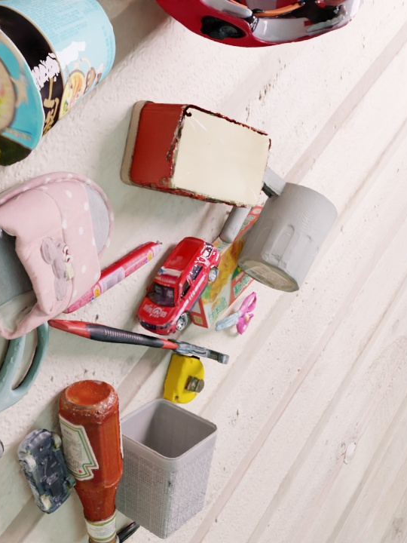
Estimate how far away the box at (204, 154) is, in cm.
70.6
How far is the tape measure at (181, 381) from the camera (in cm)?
82.2
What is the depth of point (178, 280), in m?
0.722
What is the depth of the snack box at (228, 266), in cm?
83.8
